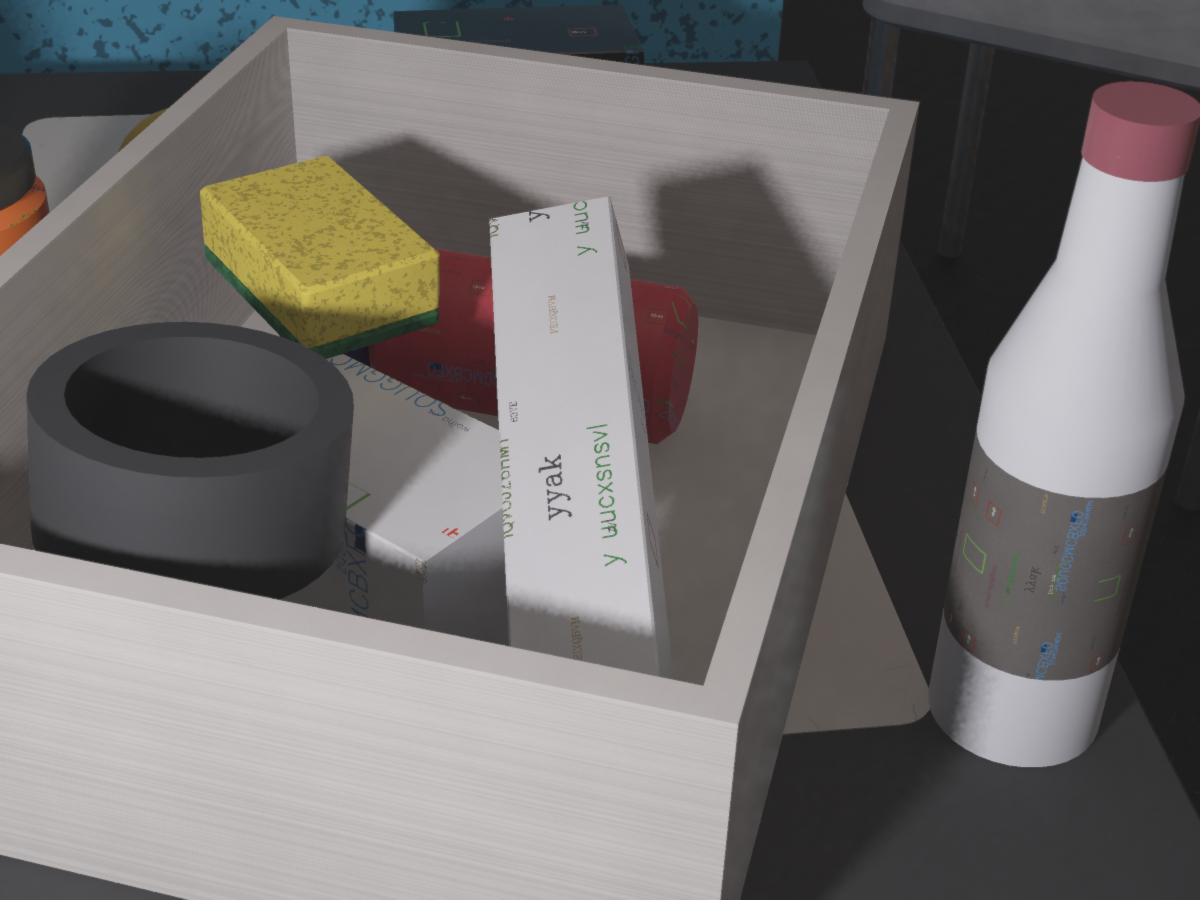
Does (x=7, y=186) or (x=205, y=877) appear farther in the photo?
(x=7, y=186)

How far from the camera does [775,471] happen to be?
539 mm

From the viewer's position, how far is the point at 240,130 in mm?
784

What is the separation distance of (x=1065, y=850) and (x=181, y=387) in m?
0.326

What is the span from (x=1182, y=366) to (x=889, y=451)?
1356mm

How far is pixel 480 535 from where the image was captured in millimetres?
587

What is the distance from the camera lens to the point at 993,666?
58.8 centimetres

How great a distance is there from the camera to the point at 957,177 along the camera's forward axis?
2135 mm

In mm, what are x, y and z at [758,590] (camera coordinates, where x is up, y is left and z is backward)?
(-39, -44, -492)

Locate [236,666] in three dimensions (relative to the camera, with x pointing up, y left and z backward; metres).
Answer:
(-0.059, 0.099, -0.485)

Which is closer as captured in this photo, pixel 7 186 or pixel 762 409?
pixel 7 186

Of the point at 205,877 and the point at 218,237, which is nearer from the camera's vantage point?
the point at 205,877

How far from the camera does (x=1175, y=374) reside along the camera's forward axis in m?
0.535

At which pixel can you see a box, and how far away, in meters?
(575,443), 0.567 meters

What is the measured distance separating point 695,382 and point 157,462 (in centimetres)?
33.5

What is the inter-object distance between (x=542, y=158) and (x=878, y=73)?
957mm

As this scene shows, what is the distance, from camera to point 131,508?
0.507m

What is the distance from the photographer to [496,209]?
2.748 feet
